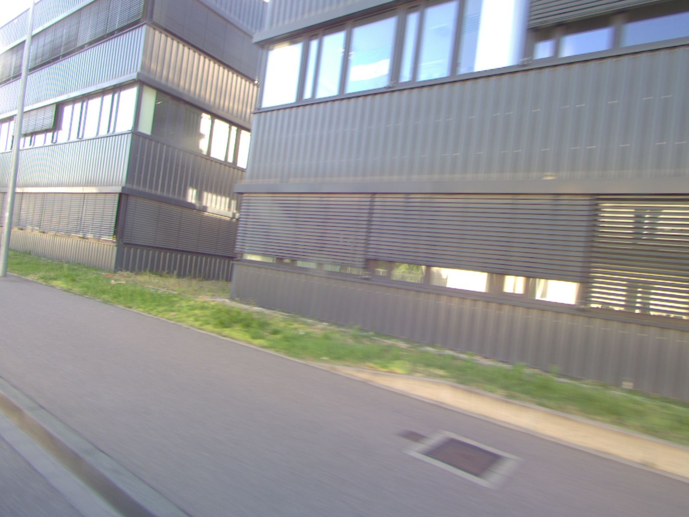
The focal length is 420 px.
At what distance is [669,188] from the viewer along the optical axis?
5134 mm

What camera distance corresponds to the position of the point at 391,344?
679cm

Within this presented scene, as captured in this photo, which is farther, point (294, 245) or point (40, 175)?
point (40, 175)

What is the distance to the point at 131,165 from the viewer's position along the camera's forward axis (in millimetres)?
14328

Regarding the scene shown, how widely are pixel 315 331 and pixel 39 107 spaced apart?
18.4 metres

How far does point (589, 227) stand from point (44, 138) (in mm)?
21383

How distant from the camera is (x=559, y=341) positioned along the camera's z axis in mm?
5939

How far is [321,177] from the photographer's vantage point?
900 centimetres

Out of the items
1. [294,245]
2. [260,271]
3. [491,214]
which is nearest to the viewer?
[491,214]

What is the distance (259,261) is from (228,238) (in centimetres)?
782

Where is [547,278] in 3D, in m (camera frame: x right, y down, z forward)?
(2.93, 0.27, 5.96)

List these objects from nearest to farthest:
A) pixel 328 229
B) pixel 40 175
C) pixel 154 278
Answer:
1. pixel 328 229
2. pixel 154 278
3. pixel 40 175

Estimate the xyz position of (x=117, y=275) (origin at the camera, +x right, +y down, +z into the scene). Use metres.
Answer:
(-6.94, 0.52, 13.46)

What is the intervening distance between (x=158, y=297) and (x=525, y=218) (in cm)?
816

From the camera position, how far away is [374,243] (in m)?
7.91

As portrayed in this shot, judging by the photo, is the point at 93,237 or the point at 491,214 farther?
the point at 93,237

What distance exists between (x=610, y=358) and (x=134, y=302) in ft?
29.9

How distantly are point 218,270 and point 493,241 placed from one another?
13.0 metres

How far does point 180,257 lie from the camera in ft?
52.2

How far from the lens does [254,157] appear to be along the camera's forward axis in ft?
34.4

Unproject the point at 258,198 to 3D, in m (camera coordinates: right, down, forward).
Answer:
(-1.99, -1.34, 10.04)

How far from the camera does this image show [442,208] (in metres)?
7.15

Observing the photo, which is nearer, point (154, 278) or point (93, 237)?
point (154, 278)
